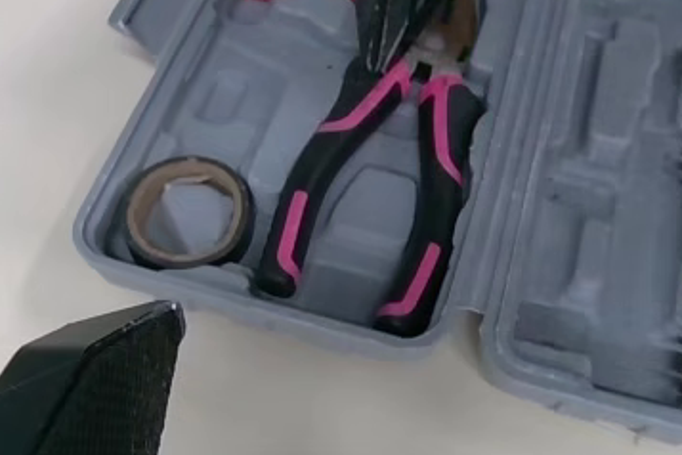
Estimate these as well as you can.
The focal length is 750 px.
1. Judging by the image, how wide do you think the tape roll seen at x=176, y=173 is, in centimetres? Roughly is fine.
4
2. how far away is the tool case seen at x=585, y=236 from the camera in this shot
Use centimetres. Roughly is fine.
25
3. At what distance from the camera does the tape roll seen at x=176, y=173 appear, in centimetres? Roughly is fine.
25
